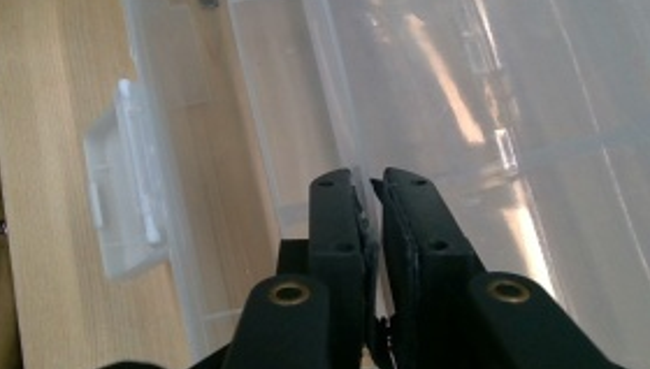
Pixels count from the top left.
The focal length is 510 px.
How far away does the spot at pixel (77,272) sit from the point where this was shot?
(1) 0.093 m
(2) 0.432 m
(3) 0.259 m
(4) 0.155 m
3
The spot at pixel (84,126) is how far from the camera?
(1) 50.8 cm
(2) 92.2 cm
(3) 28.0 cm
3
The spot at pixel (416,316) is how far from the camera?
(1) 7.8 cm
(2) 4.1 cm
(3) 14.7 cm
1
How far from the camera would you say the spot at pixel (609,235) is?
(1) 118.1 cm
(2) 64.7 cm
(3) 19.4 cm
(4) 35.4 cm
3
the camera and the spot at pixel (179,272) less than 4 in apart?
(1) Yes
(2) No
2
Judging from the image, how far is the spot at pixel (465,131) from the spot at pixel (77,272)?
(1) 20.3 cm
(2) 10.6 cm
1
